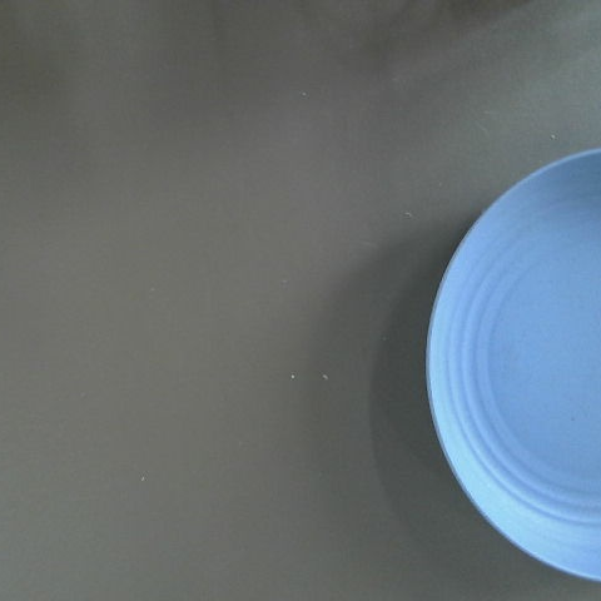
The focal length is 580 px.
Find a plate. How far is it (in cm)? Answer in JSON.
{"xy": [550, 377], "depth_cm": 32.7}
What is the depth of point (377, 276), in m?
0.323
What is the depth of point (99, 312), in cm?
31.2
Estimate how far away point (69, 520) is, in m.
0.308
